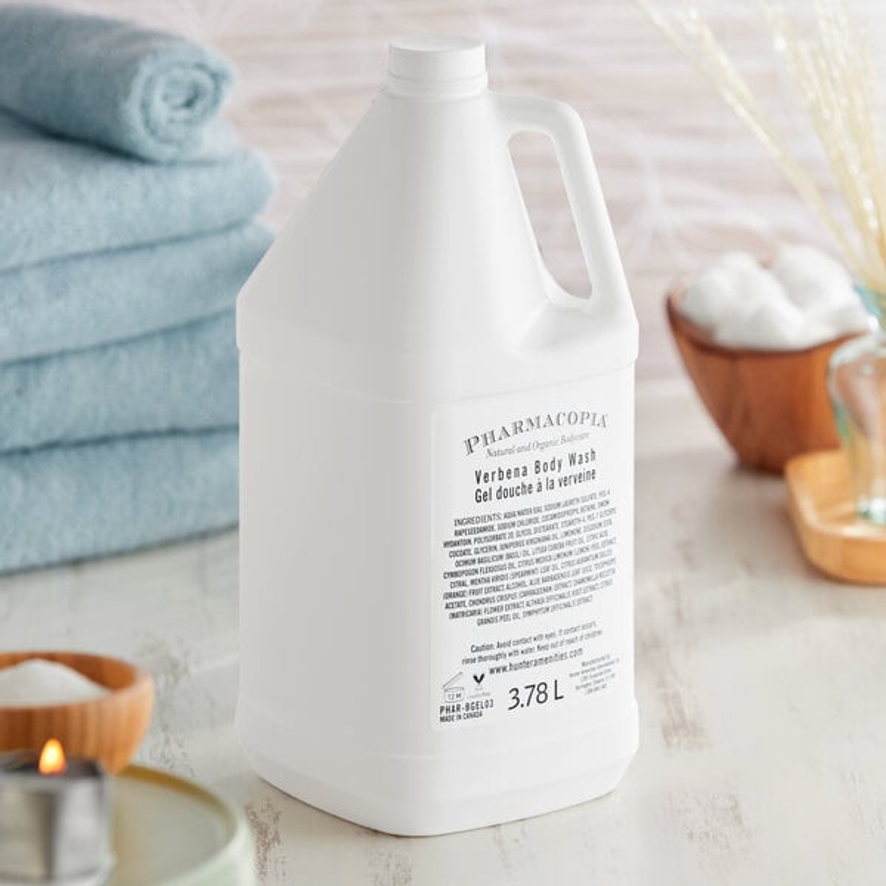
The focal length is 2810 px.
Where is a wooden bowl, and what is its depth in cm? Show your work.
Position in the image: (759, 393)
Opposite edges: (665, 304), (835, 446)
Apparent span = sqrt((835 - 665)^2 + (446 - 304)^2) = 222 px
True span ≈ 11.8 cm
Depth = focal length * true span / apparent span = 2810 * 11.8 / 222 = 149.4 cm
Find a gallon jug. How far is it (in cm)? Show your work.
Position in the image: (437, 474)
Opposite edges: (437, 43), (437, 829)
Apparent span = 829 - 43 = 786 px
True span ≈ 30.5 cm
Depth = focal length * true span / apparent span = 2810 * 30.5 / 786 = 109.0 cm
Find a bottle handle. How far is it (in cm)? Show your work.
Position in the image: (576, 194)
Opposite edges: (535, 99), (632, 321)
Apparent span = sqrt((632 - 535)^2 + (321 - 99)^2) = 242 px
True span ≈ 9.5 cm
Depth = focal length * true span / apparent span = 2810 * 9.5 / 242 = 110.3 cm
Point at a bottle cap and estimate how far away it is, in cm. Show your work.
Position in the image: (436, 65)
Opposite edges: (389, 65), (485, 65)
Apparent span = 485 - 389 = 96 px
True span ≈ 3.7 cm
Depth = focal length * true span / apparent span = 2810 * 3.7 / 96 = 108.3 cm
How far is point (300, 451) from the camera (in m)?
1.104
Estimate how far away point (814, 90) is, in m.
1.407
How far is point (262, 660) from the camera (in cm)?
114.0
